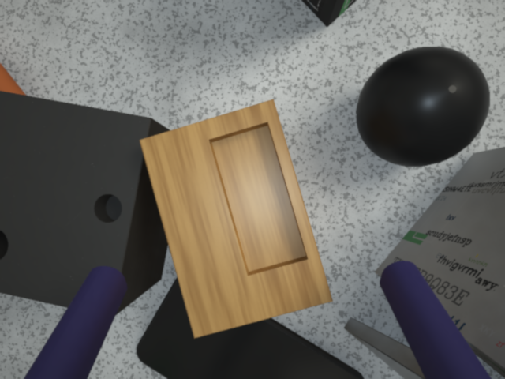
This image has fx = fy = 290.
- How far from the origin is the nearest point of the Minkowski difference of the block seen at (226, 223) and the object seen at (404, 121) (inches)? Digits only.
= 1.9
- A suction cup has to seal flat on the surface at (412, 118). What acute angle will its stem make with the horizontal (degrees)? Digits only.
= 53
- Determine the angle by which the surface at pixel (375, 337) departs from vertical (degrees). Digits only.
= 0
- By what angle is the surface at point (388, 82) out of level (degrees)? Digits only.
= 50
